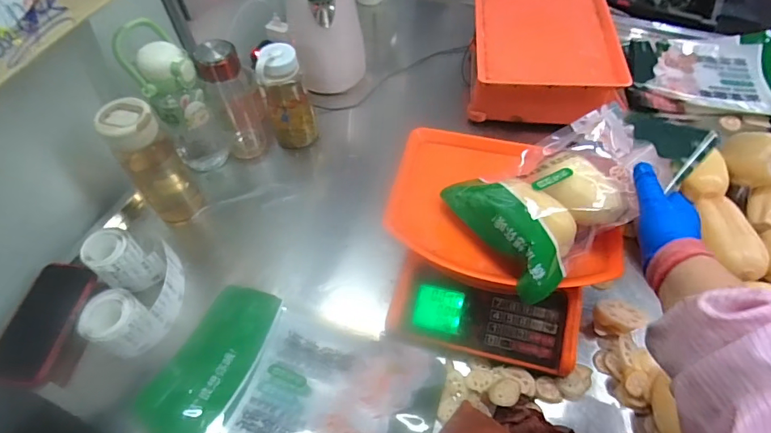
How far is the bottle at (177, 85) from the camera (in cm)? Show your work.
Edge pixels: (128, 22), (222, 166)
Real span ≈ 26.9 cm
Span in the image = √((222 − 128)² + (166 − 22)²) = 172 px
Focal length ≈ 450 px
Depth = focal length × real span / span in the image = 450 × 26.9 / 172 = 70.4 cm
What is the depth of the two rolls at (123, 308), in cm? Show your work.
Edge pixels: (122, 228), (122, 358)
Real span ≈ 18.0 cm
Span in the image = 358 − 228 = 130 px
Depth = focal length × real span / span in the image = 450 × 18.0 / 130 = 62.3 cm
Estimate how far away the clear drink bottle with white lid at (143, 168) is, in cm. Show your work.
Edge pixels: (112, 100), (192, 218)
Real span ≈ 21.3 cm
Span in the image = √((192 − 112)² + (218 − 100)²) = 143 px
Depth = focal length × real span / span in the image = 450 × 21.3 / 143 = 67.0 cm
